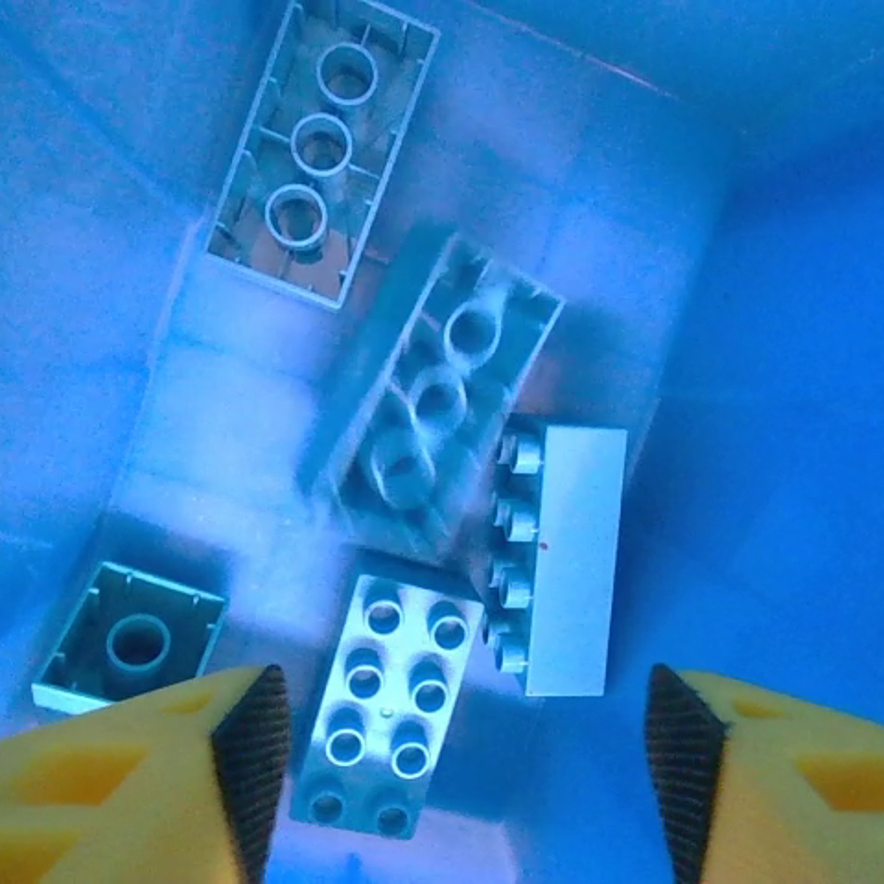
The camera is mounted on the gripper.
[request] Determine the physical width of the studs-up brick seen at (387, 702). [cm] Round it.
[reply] 3 cm
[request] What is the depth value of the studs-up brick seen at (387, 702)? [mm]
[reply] 171 mm
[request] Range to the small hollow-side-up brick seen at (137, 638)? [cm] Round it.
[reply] 16 cm
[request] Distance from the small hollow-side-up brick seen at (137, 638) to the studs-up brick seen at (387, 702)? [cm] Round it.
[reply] 6 cm
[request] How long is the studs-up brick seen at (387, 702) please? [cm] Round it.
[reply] 6 cm
